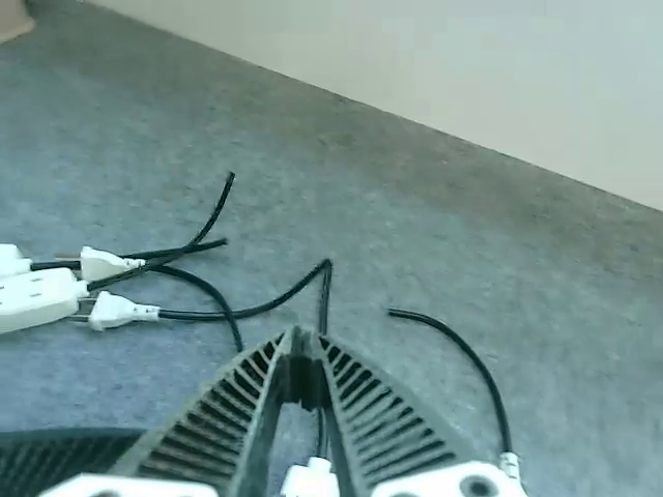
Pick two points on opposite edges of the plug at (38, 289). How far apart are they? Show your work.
True size: about 3.3 cm
Endpoints: (35, 271), (46, 322)
Apparent size = sqrt((46 - 35)^2 + (322 - 271)^2) = 52 px
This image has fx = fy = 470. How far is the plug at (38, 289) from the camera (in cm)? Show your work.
Distance = focal length * true size / apparent size = 470 * 3.3 / 52 = 29.8 cm
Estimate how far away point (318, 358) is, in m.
0.105
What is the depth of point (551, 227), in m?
0.390
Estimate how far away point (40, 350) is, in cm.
27.7
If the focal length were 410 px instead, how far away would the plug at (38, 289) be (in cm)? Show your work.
Distance = focal length * true size / apparent size = 410 * 3.3 / 52 = 26.0 cm
